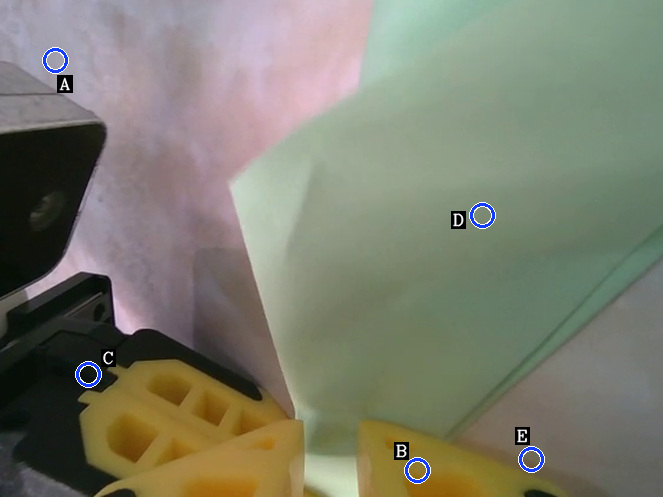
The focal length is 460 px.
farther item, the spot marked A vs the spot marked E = spot marked A
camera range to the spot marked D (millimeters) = 74
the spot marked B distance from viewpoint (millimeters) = 68
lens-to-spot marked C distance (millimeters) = 106
